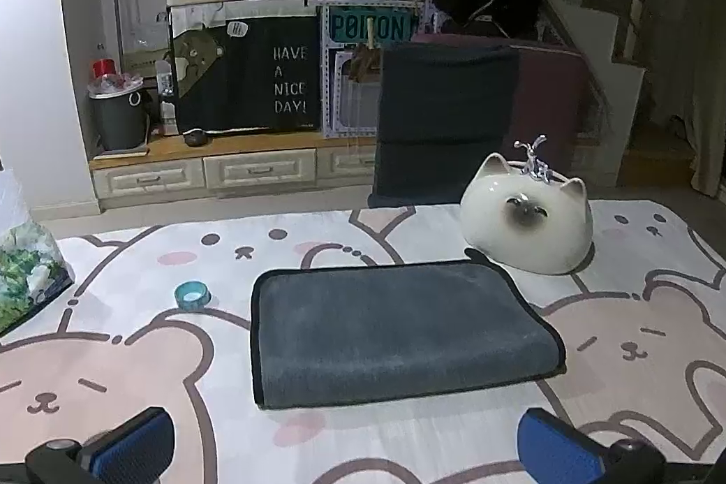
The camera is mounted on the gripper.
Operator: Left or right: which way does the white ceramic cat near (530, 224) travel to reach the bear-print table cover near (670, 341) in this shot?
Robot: Right.
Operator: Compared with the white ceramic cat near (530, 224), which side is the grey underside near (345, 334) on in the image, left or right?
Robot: Left.
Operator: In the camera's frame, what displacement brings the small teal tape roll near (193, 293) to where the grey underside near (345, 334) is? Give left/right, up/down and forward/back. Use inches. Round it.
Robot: 7 inches right; 2 inches down; 2 inches back.
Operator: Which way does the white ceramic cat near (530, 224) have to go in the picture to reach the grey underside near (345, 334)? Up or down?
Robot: Down.
